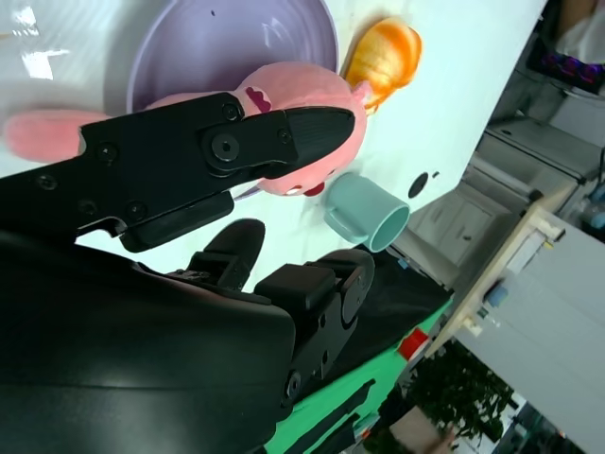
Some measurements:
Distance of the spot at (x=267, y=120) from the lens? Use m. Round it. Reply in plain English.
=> 0.09 m.
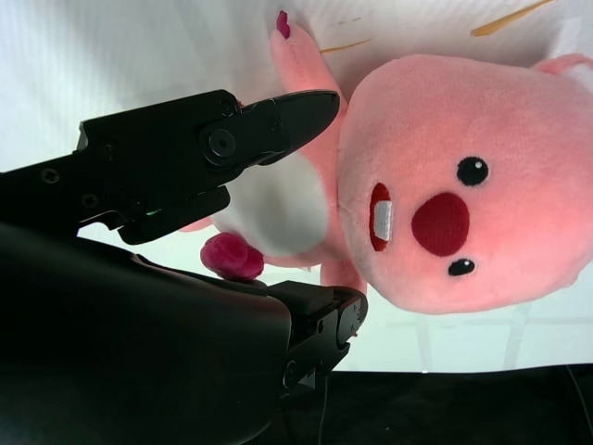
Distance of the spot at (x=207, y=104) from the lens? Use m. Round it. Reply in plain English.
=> 0.09 m.
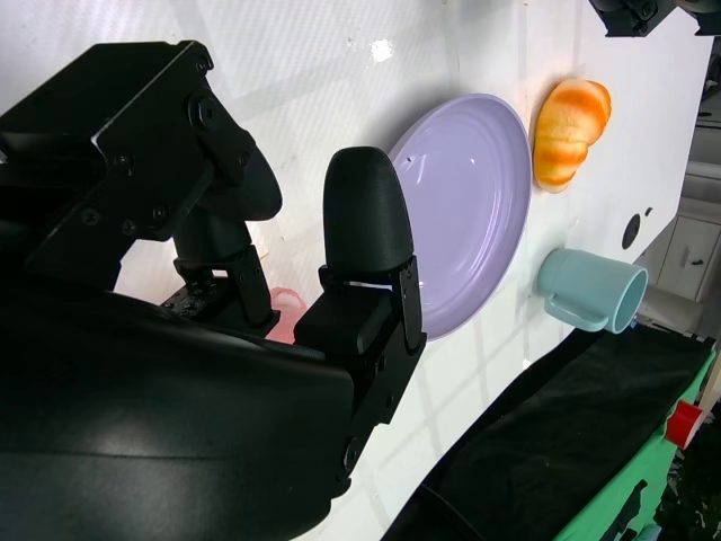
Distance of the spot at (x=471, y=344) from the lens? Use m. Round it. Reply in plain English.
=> 0.48 m.
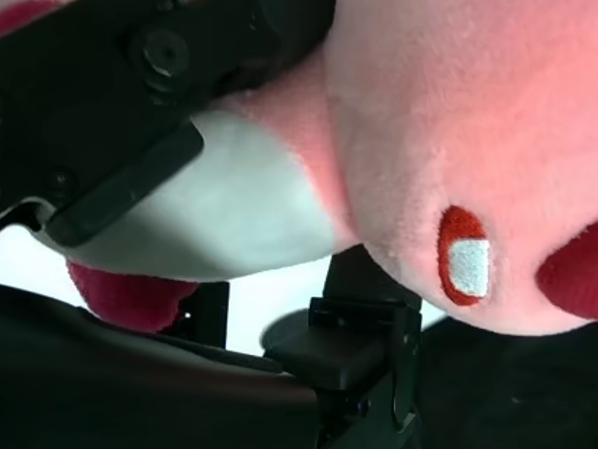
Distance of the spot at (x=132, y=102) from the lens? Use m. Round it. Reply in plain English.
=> 0.08 m.
